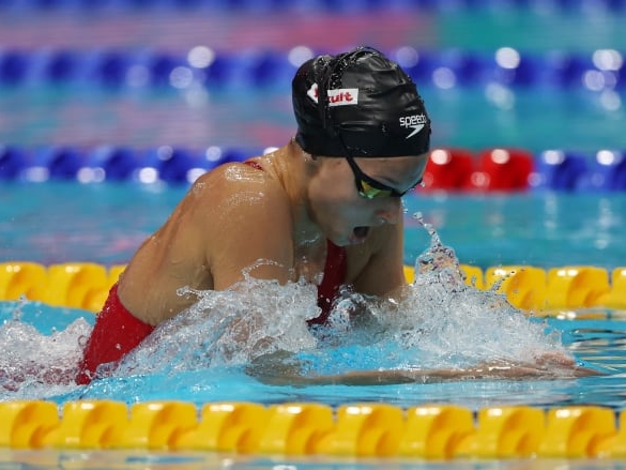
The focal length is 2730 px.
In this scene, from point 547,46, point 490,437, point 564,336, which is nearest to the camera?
point 490,437

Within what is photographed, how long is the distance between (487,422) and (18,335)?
211 centimetres

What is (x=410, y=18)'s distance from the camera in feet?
86.8

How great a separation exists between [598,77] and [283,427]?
14.6 meters

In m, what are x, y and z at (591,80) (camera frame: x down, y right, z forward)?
(-1.18, 2.13, 20.86)

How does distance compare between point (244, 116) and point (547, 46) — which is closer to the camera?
point (244, 116)

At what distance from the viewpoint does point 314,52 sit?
22328 mm

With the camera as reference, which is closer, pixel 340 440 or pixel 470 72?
pixel 340 440

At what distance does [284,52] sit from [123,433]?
53.0 ft

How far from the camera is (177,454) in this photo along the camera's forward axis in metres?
6.55

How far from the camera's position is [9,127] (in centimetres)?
1841

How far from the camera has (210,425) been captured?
21.7 feet

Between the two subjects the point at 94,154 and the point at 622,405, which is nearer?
the point at 622,405

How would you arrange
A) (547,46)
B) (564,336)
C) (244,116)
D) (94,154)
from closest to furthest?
(564,336) < (94,154) < (244,116) < (547,46)

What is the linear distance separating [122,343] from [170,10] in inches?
851

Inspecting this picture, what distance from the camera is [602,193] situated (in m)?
15.0

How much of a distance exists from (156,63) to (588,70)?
11.7 feet

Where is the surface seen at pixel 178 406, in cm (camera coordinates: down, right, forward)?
(42, -33, 672)

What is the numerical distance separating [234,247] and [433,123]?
12.1 m

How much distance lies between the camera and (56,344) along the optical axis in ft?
26.5

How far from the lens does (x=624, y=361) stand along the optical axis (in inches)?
315

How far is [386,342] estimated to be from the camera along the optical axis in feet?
24.7

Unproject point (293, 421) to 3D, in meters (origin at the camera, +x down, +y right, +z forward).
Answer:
(0.45, -0.05, 6.56)
